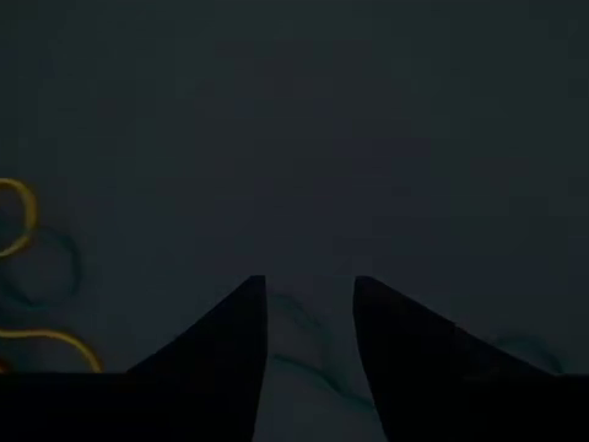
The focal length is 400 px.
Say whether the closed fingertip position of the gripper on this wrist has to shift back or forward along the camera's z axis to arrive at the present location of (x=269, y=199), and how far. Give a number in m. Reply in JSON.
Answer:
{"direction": "forward", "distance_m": 0.048}

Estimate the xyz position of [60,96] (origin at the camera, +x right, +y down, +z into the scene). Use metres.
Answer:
(-0.096, -0.051, 0.159)

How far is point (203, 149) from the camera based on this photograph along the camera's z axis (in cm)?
15.8

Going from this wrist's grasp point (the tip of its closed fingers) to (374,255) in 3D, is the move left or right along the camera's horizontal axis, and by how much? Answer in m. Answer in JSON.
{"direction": "right", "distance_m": 0.026}

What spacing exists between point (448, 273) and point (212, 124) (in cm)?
10.8

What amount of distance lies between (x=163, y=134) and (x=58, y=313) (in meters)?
0.09

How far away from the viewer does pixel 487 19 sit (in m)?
0.15

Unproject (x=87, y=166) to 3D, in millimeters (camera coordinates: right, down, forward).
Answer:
(-86, -23, 161)

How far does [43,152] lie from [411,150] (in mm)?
150

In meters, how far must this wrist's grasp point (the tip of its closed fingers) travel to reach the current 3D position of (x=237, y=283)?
0.06

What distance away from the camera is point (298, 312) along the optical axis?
16.1 cm

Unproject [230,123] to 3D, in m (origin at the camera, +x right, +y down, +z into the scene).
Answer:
(-0.025, -0.038, 0.156)

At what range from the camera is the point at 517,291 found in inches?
6.10

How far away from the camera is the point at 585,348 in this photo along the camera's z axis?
6.11 inches

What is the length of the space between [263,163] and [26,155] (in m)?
0.10

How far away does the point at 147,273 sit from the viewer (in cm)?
16.4

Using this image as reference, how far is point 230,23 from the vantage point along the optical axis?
0.15 metres

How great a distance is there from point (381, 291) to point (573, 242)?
10.1 cm

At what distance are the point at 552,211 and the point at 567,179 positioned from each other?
0.50 inches

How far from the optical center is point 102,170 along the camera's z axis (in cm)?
16.1

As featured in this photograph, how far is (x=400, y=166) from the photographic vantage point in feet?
0.50

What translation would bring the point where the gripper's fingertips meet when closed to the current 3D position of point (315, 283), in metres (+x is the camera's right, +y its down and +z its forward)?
(0.003, 0.005, 0.050)
